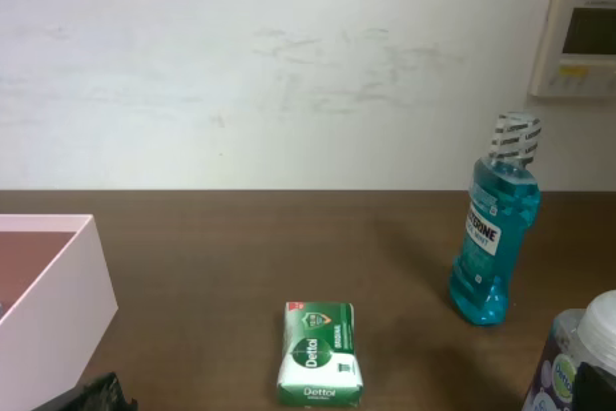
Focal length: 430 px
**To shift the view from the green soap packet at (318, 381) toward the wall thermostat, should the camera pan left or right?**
Right

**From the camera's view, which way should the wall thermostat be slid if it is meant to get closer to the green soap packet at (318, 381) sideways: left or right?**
Left

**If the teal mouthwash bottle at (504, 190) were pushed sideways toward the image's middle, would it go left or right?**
Left

